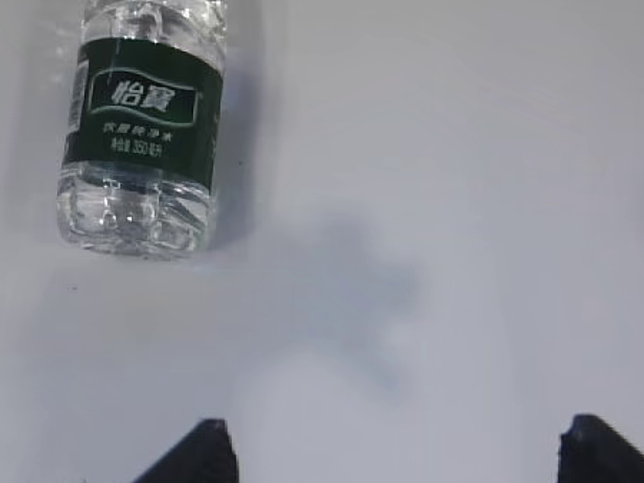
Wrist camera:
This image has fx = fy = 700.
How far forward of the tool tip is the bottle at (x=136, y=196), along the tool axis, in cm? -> approximately 18.3 cm
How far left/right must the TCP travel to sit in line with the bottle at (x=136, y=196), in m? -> 0.103 m to the left
